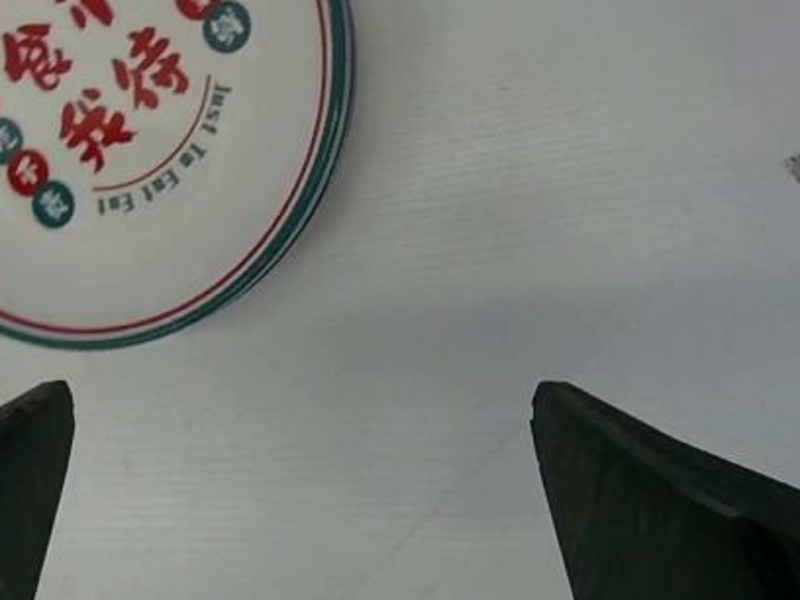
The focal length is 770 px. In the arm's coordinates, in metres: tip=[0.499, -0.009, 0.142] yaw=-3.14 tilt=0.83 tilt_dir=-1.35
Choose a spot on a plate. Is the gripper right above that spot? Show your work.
Plate: pixel (95, 34)
Going straight down, the gripper lands at: (392, 330)
Error right in the picture ≈ -0.108 m
Error up in the picture ≈ 0.112 m
Picture right, in the arm's axes = (cos(yaw), sin(yaw)) = (cos(-3.14), sin(-3.14)) = (-1.000, -0.002)
Picture up, in the arm's axes = (-sin(yaw), cos(yaw)) = (0.002, -1.000)
Move = error right * picture right + error up * picture up = -0.108 * (-1.000, -0.002) + 0.112 * (0.002, -1.000) = (0.108, -0.112) m
Goal = tip + move = (0.499, -0.009) + (0.108, -0.112) = (0.607, -0.121) m
Distance to move = sqrt(0.108^2 + (-0.112)^2) = 0.156 m
Lined up (within 0.02 m)? 0.156 >= 0.02, so no
